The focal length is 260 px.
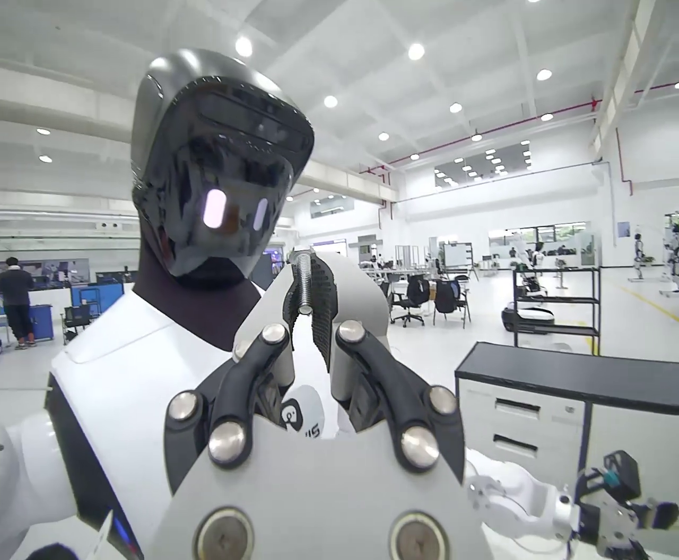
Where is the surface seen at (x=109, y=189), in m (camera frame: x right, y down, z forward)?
(-4.499, -1.664, 5.090)

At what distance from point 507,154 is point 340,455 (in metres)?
7.88

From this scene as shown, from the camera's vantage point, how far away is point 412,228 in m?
7.32

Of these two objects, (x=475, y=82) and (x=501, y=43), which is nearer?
(x=501, y=43)

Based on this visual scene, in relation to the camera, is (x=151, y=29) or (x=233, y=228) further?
(x=151, y=29)

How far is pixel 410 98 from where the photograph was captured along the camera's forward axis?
14.307 ft

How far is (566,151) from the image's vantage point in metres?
5.20

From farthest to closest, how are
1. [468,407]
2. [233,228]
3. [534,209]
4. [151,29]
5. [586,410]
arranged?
[534,209], [151,29], [468,407], [586,410], [233,228]

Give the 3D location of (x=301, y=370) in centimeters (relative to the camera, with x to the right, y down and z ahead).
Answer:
(-3.1, 11.4, 28.7)

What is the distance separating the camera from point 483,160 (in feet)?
20.50

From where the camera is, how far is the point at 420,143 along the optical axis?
6.04 meters

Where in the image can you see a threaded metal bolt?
[304, 283]

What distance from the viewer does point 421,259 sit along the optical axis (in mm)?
6723

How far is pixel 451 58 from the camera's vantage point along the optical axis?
11.608ft

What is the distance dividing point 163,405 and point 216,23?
4.02 metres

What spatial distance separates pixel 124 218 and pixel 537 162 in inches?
373.21

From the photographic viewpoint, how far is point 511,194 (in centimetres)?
592.1

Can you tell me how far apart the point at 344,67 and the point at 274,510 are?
15.336ft
